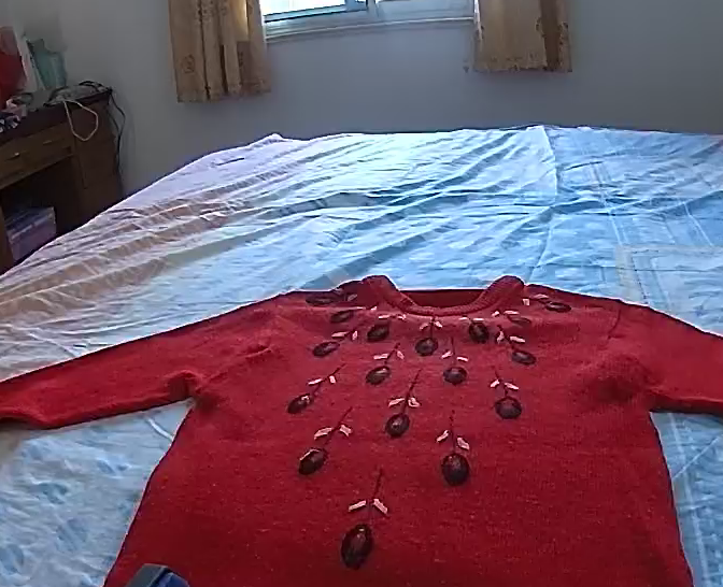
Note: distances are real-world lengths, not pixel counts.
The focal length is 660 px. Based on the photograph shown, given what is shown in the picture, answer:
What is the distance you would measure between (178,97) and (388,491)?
245.9 centimetres

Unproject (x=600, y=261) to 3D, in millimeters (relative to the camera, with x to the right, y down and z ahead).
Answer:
(280, -41, 748)

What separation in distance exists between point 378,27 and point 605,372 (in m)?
2.199

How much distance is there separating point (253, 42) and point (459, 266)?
6.570 feet

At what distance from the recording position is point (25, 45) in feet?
7.977

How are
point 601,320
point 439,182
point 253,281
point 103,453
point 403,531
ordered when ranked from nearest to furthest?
1. point 403,531
2. point 103,453
3. point 601,320
4. point 253,281
5. point 439,182

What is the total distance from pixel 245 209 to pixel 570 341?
2.322ft

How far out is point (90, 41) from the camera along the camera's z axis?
2628mm

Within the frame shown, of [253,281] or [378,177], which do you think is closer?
[253,281]

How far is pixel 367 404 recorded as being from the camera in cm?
51.7

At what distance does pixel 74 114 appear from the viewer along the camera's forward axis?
2438 millimetres

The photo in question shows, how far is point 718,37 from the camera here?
2069 millimetres

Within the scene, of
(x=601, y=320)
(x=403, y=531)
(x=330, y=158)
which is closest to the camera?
(x=403, y=531)

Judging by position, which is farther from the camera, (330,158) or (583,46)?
(583,46)

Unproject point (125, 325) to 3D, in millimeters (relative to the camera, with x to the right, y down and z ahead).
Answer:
(-278, 31, 745)

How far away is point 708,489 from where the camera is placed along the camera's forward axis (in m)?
0.379

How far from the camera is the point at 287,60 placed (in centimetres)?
251.8

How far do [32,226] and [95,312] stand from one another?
1768 mm

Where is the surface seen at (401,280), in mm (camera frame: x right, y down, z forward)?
(46, -15, 761)

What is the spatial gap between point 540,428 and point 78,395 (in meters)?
0.421

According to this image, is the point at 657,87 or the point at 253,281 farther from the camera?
the point at 657,87

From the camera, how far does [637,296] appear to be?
654 mm

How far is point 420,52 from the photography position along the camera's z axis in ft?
7.882
